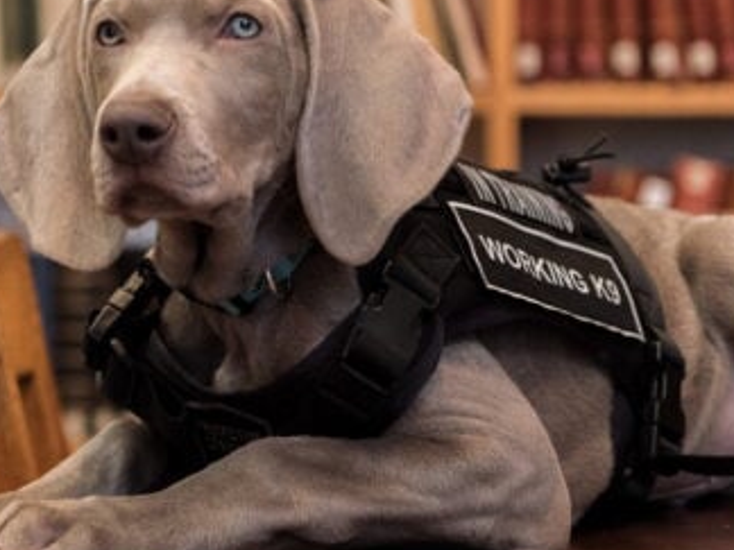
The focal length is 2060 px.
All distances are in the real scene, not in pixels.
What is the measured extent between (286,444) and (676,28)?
1.88 metres

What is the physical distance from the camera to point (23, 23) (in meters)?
3.15

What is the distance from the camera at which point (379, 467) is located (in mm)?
1301

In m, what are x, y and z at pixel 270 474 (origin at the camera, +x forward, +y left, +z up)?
(1.27, 0.06, -0.12)

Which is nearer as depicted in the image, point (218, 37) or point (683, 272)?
point (218, 37)

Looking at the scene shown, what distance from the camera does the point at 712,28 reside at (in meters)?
3.06

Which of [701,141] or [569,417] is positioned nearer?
[569,417]

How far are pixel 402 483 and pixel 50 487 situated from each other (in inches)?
9.7

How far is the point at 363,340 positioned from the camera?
4.34ft

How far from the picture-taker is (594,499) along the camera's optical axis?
1.49 m

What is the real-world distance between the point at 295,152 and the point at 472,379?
0.19 m

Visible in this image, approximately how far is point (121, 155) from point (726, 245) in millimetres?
585

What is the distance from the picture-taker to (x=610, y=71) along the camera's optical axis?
3.08 metres

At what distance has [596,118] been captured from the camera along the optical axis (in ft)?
11.0

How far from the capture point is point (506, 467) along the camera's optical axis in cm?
130

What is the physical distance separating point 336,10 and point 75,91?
0.19 meters

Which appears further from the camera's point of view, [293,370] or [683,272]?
[683,272]

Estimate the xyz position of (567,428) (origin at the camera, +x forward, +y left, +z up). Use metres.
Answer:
(1.49, -0.14, -0.11)

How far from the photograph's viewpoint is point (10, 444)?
61.5 inches

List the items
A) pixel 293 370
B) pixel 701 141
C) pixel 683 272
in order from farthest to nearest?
pixel 701 141 > pixel 683 272 > pixel 293 370

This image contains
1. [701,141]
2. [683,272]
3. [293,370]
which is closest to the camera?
[293,370]

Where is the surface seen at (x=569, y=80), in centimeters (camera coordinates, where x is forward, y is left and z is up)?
(309, -30, 29)

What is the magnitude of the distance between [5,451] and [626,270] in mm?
489
